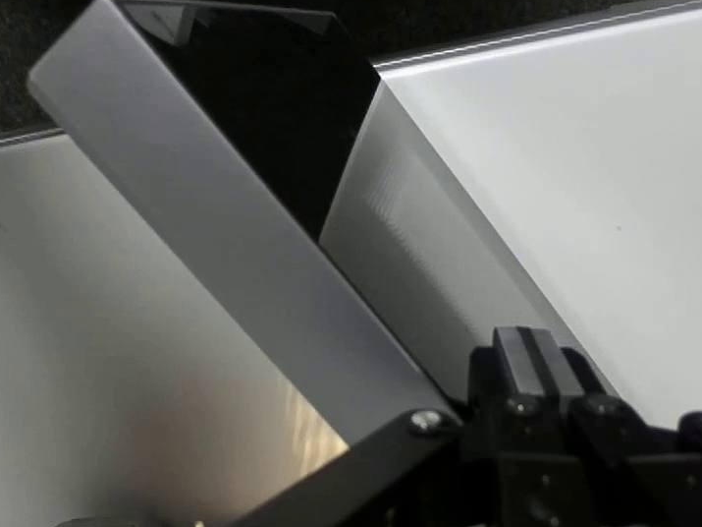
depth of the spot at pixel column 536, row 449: 0.107 m
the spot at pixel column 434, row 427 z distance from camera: 0.117 m
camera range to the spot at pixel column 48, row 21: 1.325 m
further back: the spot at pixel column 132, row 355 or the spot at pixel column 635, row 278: the spot at pixel column 132, row 355
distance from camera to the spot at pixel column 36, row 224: 0.441 m
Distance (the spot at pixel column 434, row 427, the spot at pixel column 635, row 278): 0.316 m
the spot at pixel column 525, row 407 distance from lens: 0.122 m
